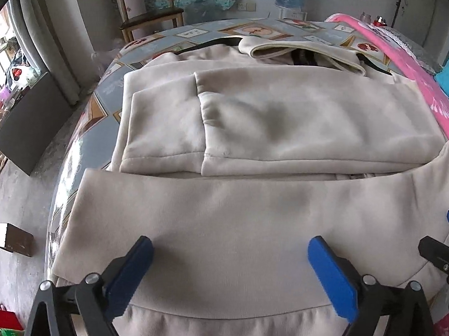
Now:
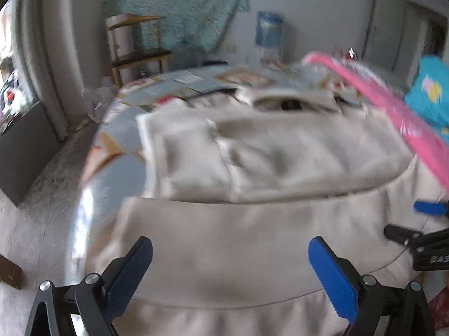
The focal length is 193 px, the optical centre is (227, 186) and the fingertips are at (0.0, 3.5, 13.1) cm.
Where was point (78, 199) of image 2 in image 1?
[60, 169]
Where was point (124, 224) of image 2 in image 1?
[76, 200]
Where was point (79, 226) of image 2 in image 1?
[57, 201]
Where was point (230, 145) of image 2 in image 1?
[213, 101]
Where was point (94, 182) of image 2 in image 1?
[73, 150]
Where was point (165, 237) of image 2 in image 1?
[115, 218]
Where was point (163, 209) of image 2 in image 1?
[116, 184]
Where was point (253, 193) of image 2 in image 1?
[230, 164]
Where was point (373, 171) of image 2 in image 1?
[398, 148]
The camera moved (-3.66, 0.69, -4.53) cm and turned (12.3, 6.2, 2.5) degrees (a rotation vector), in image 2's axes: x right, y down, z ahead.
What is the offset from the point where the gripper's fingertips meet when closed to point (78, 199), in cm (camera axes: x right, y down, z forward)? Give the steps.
Same point in image 1: (60, 169)
Lens distortion: too large to triangulate
Depth by eye: about 20.3 cm
Right of the camera: about -20.2 cm
Down from the camera: about 1.7 cm
From the fingertips = (right, down, depth) - fingertips = (-20.2, 1.7, 20.3) - (0.0, 3.5, 13.1) = (-20.2, -1.8, 7.2) cm
Would closing now pinch that exact spot? no
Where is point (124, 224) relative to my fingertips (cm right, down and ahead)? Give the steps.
Same point in image 1: (76, 200)
Lens distortion: too large to triangulate
Depth by eye: about 14.3 cm
Right of the camera: about -8.7 cm
Down from the camera: about 3.2 cm
From the fingertips = (right, down, depth) - fingertips = (-8.7, 3.2, 14.3) - (0.0, 3.5, 13.1) = (-8.7, -0.3, 1.2) cm
Would closing now pinch that exact spot? no
